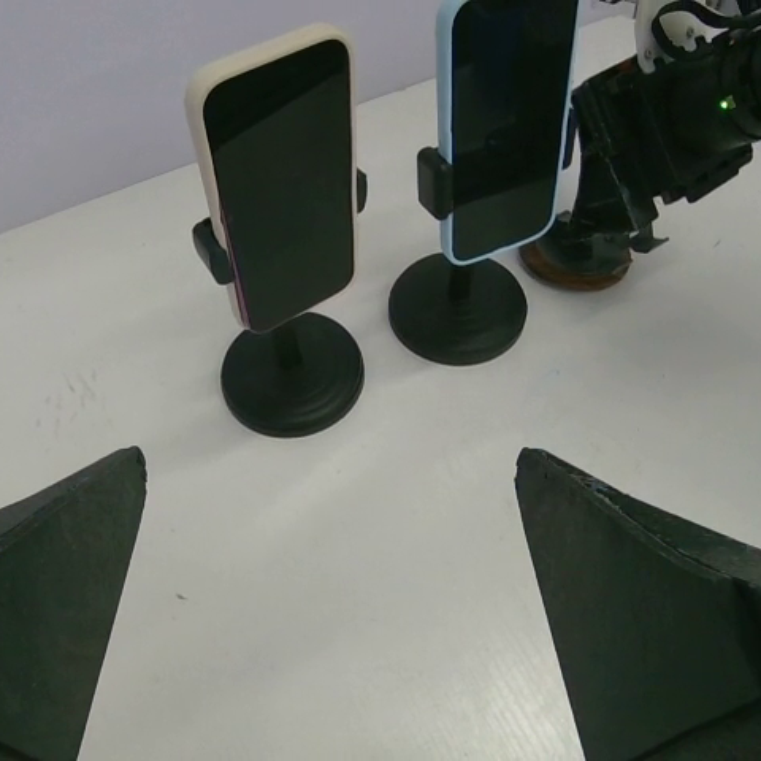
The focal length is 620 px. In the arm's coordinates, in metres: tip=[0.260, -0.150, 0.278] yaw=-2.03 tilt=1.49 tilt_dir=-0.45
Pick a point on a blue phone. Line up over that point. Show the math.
Blue phone: pixel (508, 119)
Going straight down, the gripper lands at: (375, 674)
Gap right in the picture ≈ 0.086 m
Gap up in the picture ≈ 0.231 m
Picture right, in the arm's axes = (cos(yaw), sin(yaw)) = (cos(-2.03), sin(-2.03)) = (-0.443, -0.896)
Picture up, in the arm's axes = (-sin(yaw), cos(yaw)) = (0.896, -0.443)
Move = gap right × picture right + gap up × picture up = 0.086 × (-0.443, -0.896) + 0.231 × (0.896, -0.443) = (0.169, -0.179) m
Target = tip + move = (0.260, -0.150) + (0.169, -0.179) = (0.429, -0.329) m
Distance to move = √(0.169² + (-0.179)²) = 0.246 m
Lined up already (within 0.02 m)? 0.246 ≥ 0.02, so no
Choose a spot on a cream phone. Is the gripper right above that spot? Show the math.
Cream phone: pixel (282, 176)
Going straight down, the gripper lands at: (375, 674)
Gap right in the picture ≈ -0.027 m
Gap up in the picture ≈ 0.166 m
Picture right, in the arm's axes = (cos(yaw), sin(yaw)) = (cos(-2.03), sin(-2.03)) = (-0.443, -0.896)
Picture up, in the arm's axes = (-sin(yaw), cos(yaw)) = (0.896, -0.443)
Move = gap right × picture right + gap up × picture up = -0.027 × (-0.443, -0.896) + 0.166 × (0.896, -0.443) = (0.161, -0.049) m
Target = tip + move = (0.260, -0.150) + (0.161, -0.049) = (0.421, -0.199) m
Distance to move = √(0.161² + (-0.049)²) = 0.168 m
Lined up (within 0.02 m)? 0.168 ≥ 0.02, so no
